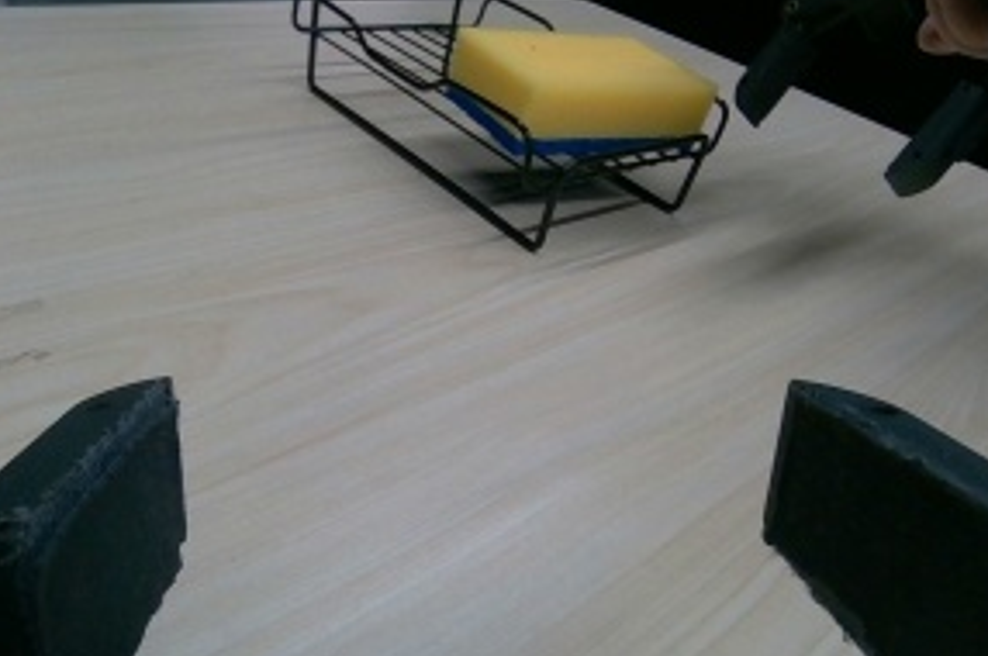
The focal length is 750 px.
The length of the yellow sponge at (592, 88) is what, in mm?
128

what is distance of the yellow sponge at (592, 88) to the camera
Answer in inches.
13.1

